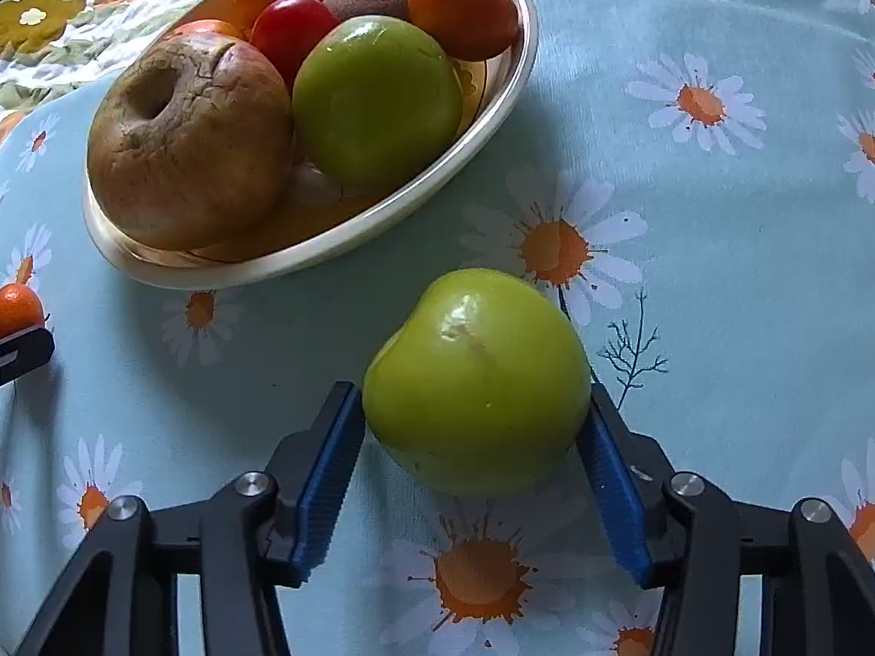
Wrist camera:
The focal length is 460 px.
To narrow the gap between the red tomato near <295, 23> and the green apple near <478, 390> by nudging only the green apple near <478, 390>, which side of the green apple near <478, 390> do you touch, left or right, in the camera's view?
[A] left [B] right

B

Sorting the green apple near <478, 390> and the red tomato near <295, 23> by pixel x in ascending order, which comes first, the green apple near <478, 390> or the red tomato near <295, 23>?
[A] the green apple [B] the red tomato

B

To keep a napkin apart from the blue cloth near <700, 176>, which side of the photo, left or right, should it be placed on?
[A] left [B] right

A

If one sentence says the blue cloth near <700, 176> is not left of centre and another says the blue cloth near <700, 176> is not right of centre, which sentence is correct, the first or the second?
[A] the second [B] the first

B

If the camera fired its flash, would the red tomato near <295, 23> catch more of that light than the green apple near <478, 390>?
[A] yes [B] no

B

